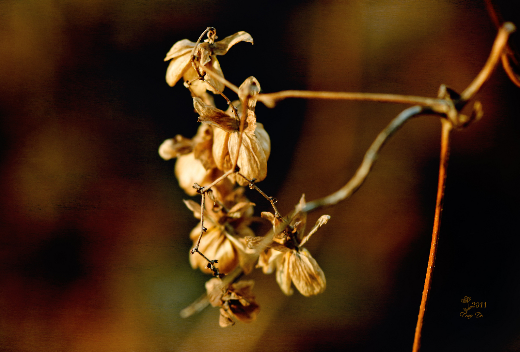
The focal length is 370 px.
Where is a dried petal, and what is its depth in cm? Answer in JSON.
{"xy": [248, 157], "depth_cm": 9.0}
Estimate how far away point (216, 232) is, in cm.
10.7
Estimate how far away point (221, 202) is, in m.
0.109
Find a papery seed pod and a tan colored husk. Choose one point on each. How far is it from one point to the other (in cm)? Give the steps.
Papery seed pod: at (233, 144), depth ≈ 9.0 cm
Tan colored husk: at (292, 254), depth ≈ 9.2 cm
Difference across the image ≈ 3.1 cm
Depth difference = 9.2 − 9.0 = 0.2 cm
Distance = √(difference across the image² + depth difference²) = √(3.1² + 0.2²) = 3.1 cm
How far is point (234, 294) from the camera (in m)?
0.096
